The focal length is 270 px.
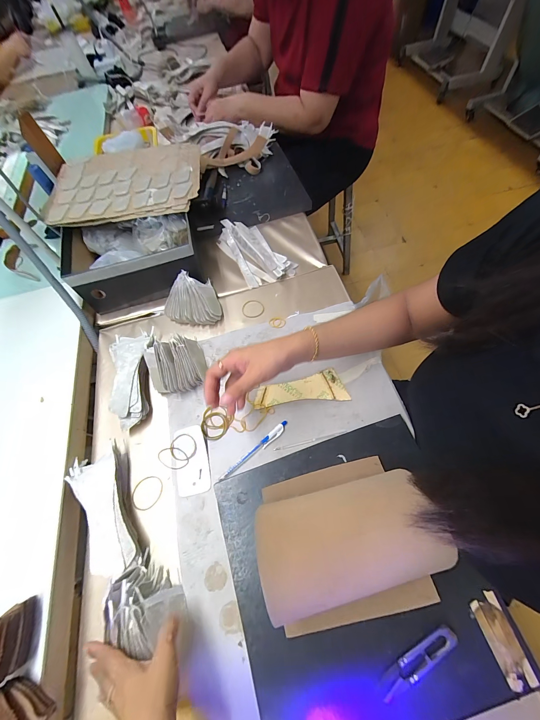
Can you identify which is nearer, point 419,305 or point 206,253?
point 419,305

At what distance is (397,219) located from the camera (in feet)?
5.275

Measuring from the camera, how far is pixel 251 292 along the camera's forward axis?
22.92 inches

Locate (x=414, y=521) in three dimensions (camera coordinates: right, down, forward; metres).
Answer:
(0.130, 0.146, 0.245)

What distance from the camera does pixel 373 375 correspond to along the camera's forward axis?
1.556ft

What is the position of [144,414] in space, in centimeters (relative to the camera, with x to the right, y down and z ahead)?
(-21.6, 9.5, 46.9)

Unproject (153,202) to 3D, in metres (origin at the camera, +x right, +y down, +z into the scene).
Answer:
(-0.237, -0.323, 0.555)

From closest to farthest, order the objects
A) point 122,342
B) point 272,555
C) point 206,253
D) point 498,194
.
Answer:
point 272,555, point 122,342, point 206,253, point 498,194

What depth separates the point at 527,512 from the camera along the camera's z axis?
175 mm

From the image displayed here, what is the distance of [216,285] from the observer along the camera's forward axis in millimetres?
607

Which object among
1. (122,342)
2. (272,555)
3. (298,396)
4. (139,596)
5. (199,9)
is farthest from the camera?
(199,9)

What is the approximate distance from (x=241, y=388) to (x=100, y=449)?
29.6cm

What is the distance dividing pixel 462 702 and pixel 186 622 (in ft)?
1.048

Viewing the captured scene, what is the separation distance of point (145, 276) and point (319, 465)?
0.475 m

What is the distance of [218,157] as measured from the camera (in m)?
0.721

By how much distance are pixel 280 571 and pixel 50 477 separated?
500 mm

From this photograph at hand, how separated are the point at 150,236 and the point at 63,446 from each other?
0.453 meters

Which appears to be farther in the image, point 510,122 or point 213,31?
point 510,122

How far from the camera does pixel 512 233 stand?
22.4 cm

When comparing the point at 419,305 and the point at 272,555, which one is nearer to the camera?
the point at 272,555

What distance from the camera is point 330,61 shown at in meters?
0.672

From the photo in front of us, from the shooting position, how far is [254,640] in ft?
1.074

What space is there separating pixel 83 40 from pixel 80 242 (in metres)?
1.300
